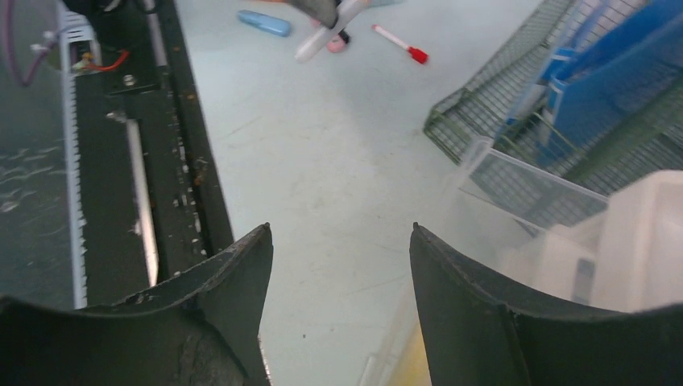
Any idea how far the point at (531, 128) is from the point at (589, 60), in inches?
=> The straight-line distance between the point at (531, 128) and the point at (589, 60) is 3.7in.
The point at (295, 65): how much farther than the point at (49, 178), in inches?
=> Relative to the camera, the point at (295, 65) is deeper than the point at (49, 178) by 4.7in.
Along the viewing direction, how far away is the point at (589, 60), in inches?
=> The distance between the lens and the point at (589, 60) is 13.9in.
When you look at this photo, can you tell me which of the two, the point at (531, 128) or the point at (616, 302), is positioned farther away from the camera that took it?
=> Of the pair the point at (531, 128) and the point at (616, 302), the one farther out is the point at (531, 128).
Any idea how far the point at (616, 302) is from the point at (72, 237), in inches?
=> The real-world distance between the point at (616, 302) and the point at (72, 237) is approximately 18.7in.
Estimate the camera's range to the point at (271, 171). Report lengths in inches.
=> From the viewpoint of this photo, the point at (271, 171) is 17.1in away.
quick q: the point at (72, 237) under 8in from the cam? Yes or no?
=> No
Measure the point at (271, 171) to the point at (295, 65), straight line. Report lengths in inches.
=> The real-world distance between the point at (271, 171) and the point at (295, 65) is approximately 7.2in.
